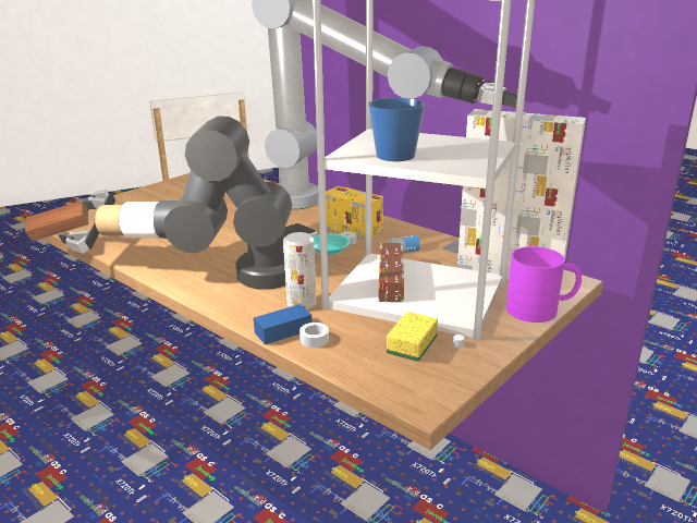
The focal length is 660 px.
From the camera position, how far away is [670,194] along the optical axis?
1.444 metres

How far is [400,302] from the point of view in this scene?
3.834 ft

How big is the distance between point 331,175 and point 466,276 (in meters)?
0.959

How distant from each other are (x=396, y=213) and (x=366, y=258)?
0.682 m

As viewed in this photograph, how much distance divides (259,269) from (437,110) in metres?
0.786

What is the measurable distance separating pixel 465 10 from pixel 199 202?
0.870 metres

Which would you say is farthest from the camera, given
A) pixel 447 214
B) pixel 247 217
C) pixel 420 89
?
pixel 447 214

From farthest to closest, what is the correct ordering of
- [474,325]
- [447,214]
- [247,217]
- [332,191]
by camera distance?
[447,214] > [332,191] > [247,217] > [474,325]

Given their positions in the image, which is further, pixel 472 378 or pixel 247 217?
pixel 247 217

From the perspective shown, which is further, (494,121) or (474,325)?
(474,325)

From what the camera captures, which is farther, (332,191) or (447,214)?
(447,214)

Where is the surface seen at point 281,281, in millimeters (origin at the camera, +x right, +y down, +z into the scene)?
(-127, 38, 1249)

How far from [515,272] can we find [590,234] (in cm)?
57.6

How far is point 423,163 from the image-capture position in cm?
103.9

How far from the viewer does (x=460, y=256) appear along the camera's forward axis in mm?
1288

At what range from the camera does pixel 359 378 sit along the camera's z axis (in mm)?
990

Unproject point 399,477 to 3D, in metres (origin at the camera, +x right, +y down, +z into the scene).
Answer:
(0.153, 0.652, 1.985)

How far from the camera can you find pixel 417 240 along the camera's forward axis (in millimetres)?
1380

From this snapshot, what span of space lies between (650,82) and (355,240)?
27.92 inches

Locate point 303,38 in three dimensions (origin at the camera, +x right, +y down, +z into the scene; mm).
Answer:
(-138, -679, 2006)

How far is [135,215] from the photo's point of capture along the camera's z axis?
1220 millimetres

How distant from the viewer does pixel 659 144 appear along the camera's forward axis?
4.674ft

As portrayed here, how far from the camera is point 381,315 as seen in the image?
1143 mm
